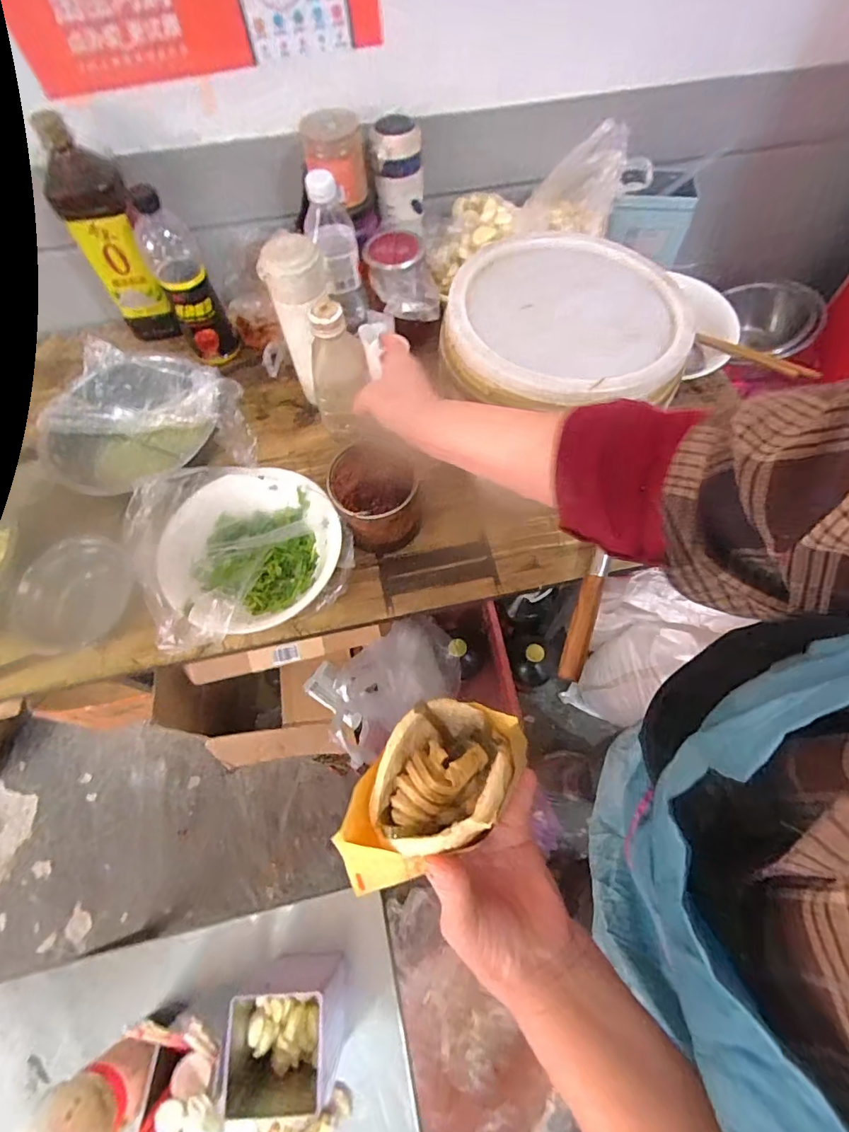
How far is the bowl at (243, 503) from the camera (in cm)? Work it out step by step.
Edge pixels: (156, 550), (341, 550)
Physical size: about 20.8 cm
Apparent size = 341 - 156 = 185 px
Focal length: about 490 px
Depth = focal length * physical size / apparent size = 490 * 20.8 / 185 = 55.1 cm
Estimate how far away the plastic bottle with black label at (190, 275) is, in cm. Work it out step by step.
Edge pixels: (135, 184), (226, 364)
Physical size: about 26.5 cm
Apparent size = sqrt((226 - 135)^2 + (364 - 184)^2) = 202 px
Depth = focal length * physical size / apparent size = 490 * 26.5 / 202 = 64.3 cm
